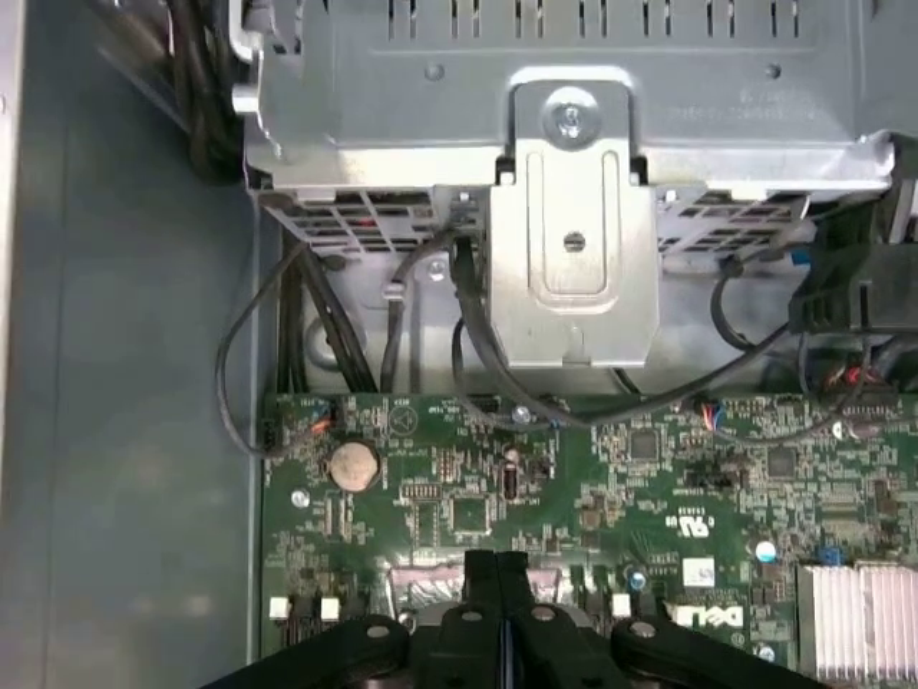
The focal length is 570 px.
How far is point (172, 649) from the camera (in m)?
0.173
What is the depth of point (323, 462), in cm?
23.6
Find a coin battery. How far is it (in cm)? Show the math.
Pixel: (353, 464)
Edge pixels: (342, 445), (365, 490)
Size in pixels = √((365 - 342)² + (490 - 445)²) = 51 px
Actual size ≈ 2.1 cm
Depth = focal length × actual size / size in pixels = 570 × 2.1 / 51 = 23.5 cm
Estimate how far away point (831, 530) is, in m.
0.238
